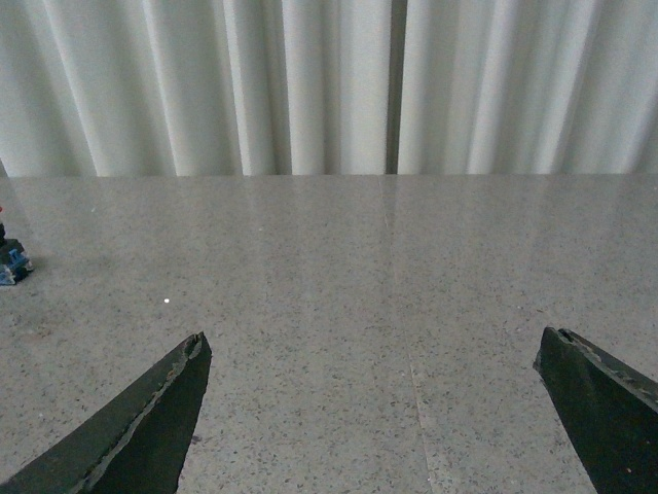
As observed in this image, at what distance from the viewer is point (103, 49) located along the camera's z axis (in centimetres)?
62.1

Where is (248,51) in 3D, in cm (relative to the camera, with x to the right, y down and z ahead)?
(-12.2, -30.0, 61.0)

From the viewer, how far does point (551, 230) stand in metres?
0.499

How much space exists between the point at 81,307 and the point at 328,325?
23.2cm

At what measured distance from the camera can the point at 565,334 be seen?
0.303 ft

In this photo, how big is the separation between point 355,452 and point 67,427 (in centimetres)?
19.0

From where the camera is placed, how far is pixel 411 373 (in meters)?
0.306

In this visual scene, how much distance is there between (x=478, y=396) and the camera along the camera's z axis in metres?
0.287

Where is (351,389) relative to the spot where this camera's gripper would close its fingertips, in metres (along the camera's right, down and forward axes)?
(0.008, 0.076, 0.193)

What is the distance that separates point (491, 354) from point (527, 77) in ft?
1.657

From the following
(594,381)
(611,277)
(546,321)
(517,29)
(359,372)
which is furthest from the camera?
(517,29)

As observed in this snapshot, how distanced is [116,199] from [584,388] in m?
0.639

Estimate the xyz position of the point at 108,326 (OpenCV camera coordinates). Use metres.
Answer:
(-0.192, 0.065, 0.354)

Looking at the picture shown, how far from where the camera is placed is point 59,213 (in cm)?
55.9

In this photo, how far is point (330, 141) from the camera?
0.695 meters

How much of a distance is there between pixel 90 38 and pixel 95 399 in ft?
1.852

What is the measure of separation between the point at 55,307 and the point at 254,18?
0.476m

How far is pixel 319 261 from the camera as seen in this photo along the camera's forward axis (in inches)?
17.43

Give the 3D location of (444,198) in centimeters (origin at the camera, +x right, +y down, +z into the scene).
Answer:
(16.5, -7.7, 58.7)

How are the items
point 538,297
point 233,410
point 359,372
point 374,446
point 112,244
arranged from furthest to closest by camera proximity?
point 112,244 > point 538,297 > point 359,372 > point 233,410 > point 374,446

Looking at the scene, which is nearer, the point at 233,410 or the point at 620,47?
the point at 233,410

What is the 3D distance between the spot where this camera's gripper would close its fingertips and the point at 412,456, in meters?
0.185

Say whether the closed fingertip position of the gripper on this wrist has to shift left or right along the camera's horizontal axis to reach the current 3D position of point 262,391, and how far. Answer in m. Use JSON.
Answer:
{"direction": "left", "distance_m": 0.056}

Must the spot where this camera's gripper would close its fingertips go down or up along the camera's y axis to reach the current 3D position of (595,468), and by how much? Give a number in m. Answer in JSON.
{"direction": "down", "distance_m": 0.022}

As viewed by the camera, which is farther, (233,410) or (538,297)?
(538,297)

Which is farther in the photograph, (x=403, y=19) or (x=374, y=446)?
(x=403, y=19)

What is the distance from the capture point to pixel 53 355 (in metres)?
0.324
